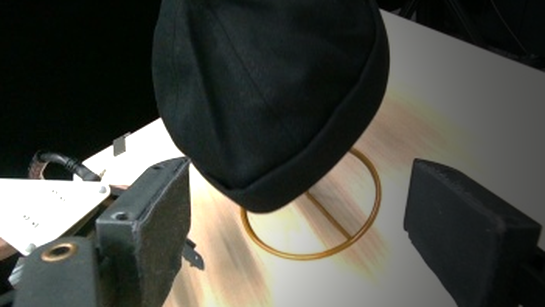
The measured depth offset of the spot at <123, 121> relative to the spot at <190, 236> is 831 mm.
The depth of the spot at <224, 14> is 189 mm.
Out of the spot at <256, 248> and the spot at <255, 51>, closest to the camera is the spot at <255, 51>.
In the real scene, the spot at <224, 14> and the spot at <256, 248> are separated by 246 mm, point to point.
